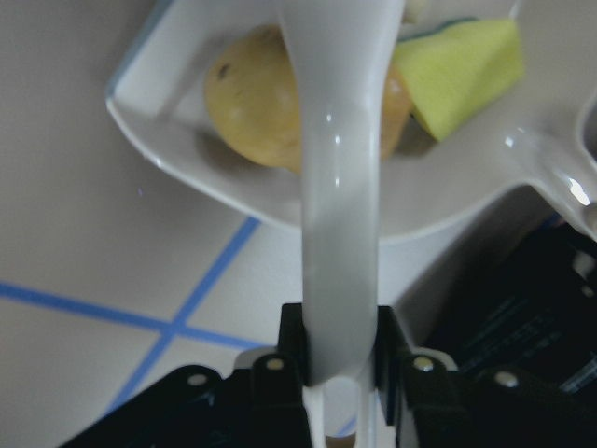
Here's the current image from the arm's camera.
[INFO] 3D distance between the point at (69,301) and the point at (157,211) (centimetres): 8.3
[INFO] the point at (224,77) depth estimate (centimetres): 20.2
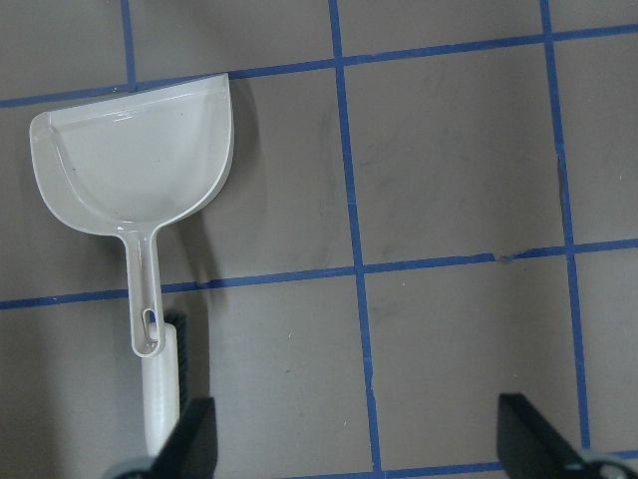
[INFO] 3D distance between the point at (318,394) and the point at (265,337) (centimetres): 9.0
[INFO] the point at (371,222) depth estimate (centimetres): 53.1
